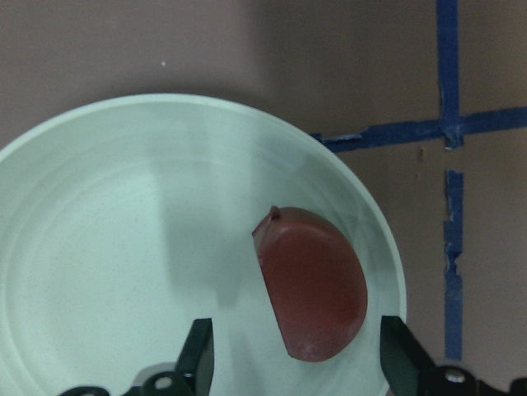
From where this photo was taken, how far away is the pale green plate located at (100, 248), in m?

0.173m

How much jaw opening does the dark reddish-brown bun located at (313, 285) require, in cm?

3.8cm

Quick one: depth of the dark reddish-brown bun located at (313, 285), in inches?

5.8in

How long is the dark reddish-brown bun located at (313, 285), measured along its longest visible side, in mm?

63mm

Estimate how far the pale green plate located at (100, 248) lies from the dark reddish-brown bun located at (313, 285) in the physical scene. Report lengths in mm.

97mm

